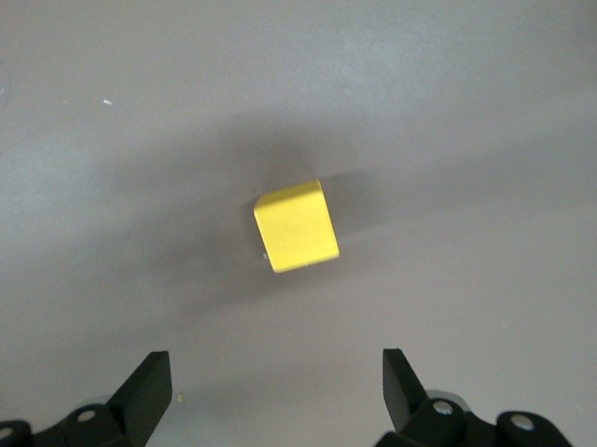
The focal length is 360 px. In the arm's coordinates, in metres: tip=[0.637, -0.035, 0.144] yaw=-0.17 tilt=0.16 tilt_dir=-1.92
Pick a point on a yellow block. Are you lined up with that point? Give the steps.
Yellow block: pixel (293, 219)
Spot straight below the gripper: (288, 266)
Gap right in the image ≈ 0.004 m
Gap up in the image ≈ 0.036 m
Image right, in the arm's axes = (cos(yaw), sin(yaw)) = (cos(-0.17), sin(-0.17)) = (0.986, -0.169)
Image up, in the arm's axes = (-sin(yaw), cos(yaw)) = (0.169, 0.986)
Move = gap right * image right + gap up * image up = 0.004 * (0.986, -0.169) + 0.036 * (0.169, 0.986) = (0.010, 0.035) m
Target = tip + move = (0.637, -0.035) + (0.010, 0.035) = (0.647, 0.000) m
Length of the move = sqrt(0.010^2 + 0.035^2) = 0.036 m
Lined up (within 0.02 m)? 0.036 >= 0.02, so no
